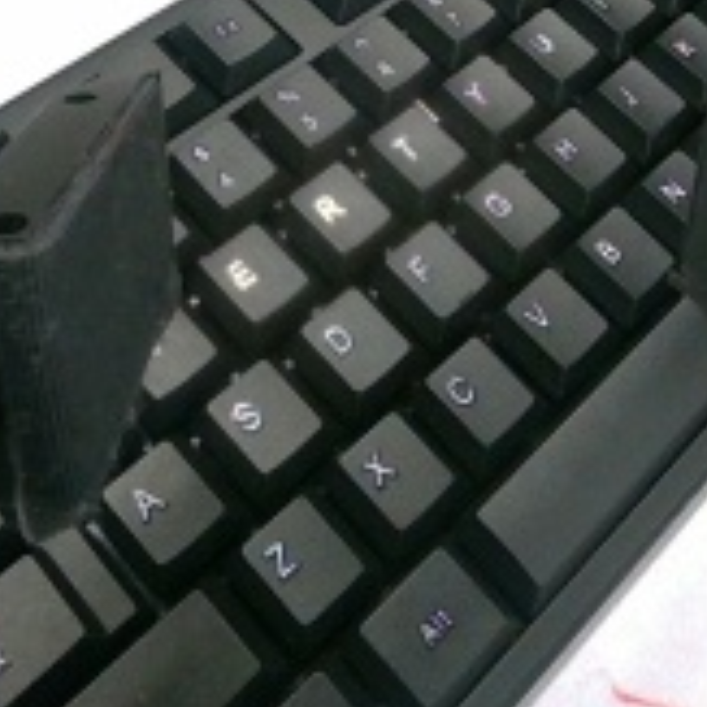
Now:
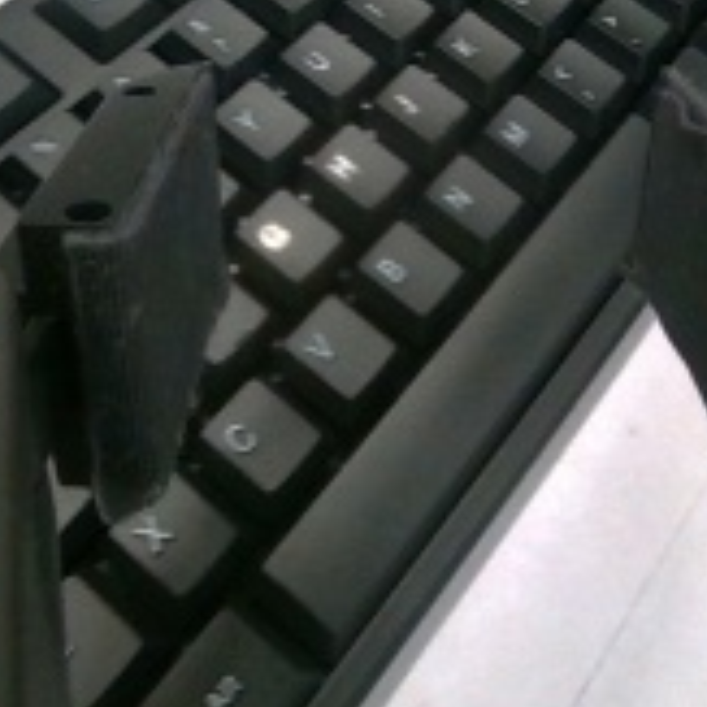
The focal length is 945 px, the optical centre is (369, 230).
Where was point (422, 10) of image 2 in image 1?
[645, 10]
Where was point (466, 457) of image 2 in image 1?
[669, 438]
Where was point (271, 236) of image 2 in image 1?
[494, 204]
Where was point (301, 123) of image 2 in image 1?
[526, 101]
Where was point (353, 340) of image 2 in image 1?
[568, 312]
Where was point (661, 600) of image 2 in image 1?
out of view
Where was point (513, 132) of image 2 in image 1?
out of view
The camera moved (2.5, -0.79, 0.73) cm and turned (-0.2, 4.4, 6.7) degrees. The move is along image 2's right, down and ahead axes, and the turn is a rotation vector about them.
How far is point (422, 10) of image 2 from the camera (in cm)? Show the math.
In image 1: (645, 10)
Lens distortion: small
With the camera's turn undone = (645, 10) rotated by (0.2, -4.4, -6.7) degrees = (541, -15)
Disparity in x = 541 - 422 = 119 px
Pixels from centre = 541 - 369 = 172 px
Depth = (focal length × move right - pixels from centre × move ahead) / disparity = (945 × 2.5 - 172 × 0.73) / 119 = (2362.5 - 125.56) / 119 = 2236.94 / 119 = 18.8 cm
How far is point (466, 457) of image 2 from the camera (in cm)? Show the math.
In image 1: (669, 438)
Lens distortion: small
With the camera's turn undone = (669, 438) rotated by (0.2, -4.4, -6.7) degrees = (612, 399)
Disparity in x = 612 - 466 = 146 px
Pixels from centre = 612 - 369 = 243 px
Depth = (focal length × move right - pixels from centre × move ahead) / disparity = (945 × 2.5 - 243 × 0.73) / 146 = (2362.5 - 177.39) / 146 = 2185.11 / 146 = 15.0 cm
